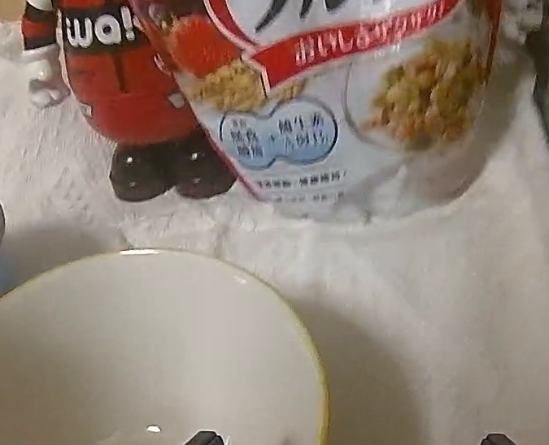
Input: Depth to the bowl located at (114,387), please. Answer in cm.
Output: 22.7
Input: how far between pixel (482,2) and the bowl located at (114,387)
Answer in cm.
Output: 25.9
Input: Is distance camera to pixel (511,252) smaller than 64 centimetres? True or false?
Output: True.
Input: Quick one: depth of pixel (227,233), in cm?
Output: 33.7
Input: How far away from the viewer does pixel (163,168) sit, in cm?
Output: 38.1
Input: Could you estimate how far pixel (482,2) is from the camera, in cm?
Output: 29.5
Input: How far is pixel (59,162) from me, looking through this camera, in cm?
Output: 41.7
